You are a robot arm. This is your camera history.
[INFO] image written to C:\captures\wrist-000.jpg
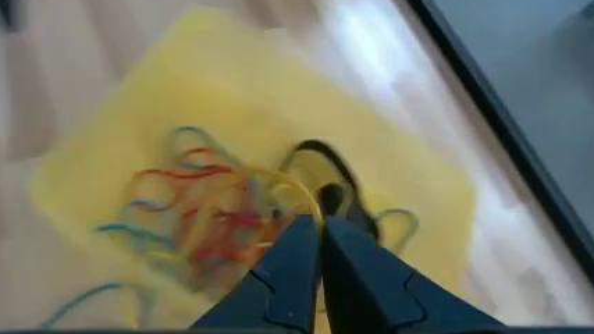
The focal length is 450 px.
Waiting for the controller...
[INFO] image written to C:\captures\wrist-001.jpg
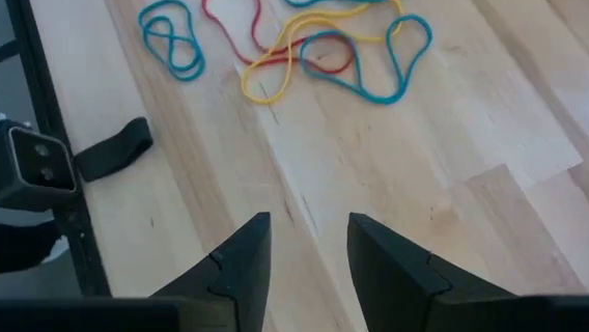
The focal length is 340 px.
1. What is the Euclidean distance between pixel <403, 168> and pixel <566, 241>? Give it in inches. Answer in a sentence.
The straight-line distance between pixel <403, 168> and pixel <566, 241> is 4.1 inches.
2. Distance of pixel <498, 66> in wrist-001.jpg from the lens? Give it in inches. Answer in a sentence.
Seen from the camera, pixel <498, 66> in wrist-001.jpg lies at a depth of 9.3 inches.
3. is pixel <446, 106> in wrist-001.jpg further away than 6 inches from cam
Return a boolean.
true
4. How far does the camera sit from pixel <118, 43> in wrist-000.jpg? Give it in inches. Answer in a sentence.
The depth of pixel <118, 43> in wrist-000.jpg is 14.2 inches.
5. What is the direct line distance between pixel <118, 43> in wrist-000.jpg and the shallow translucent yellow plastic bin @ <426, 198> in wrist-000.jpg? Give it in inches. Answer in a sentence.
The straight-line distance between pixel <118, 43> in wrist-000.jpg and the shallow translucent yellow plastic bin @ <426, 198> in wrist-000.jpg is 11.6 inches.
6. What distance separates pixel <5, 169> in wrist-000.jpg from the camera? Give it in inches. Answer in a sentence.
Pixel <5, 169> in wrist-000.jpg appears at a camera distance of 11.2 inches.
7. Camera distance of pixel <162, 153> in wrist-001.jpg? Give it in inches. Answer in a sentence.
Pixel <162, 153> in wrist-001.jpg appears at a camera distance of 9.6 inches.
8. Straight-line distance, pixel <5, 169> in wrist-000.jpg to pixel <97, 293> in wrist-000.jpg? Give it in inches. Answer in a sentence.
The estimated distance from pixel <97, 293> in wrist-000.jpg to pixel <5, 169> in wrist-000.jpg is 4.0 inches.
